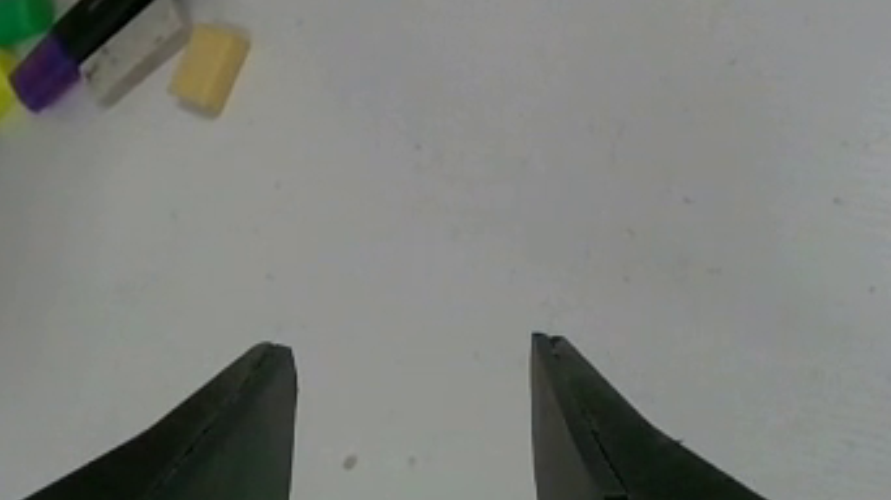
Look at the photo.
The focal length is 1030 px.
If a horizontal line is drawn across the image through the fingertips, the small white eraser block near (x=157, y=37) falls above it.
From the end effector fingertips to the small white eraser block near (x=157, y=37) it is 321 mm.
